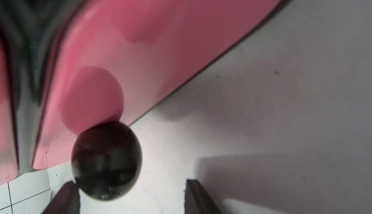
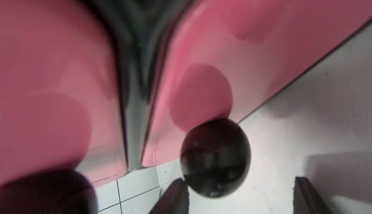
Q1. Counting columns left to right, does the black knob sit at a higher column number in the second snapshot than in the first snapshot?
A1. yes

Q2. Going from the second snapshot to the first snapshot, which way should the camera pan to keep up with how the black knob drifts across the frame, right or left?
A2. left

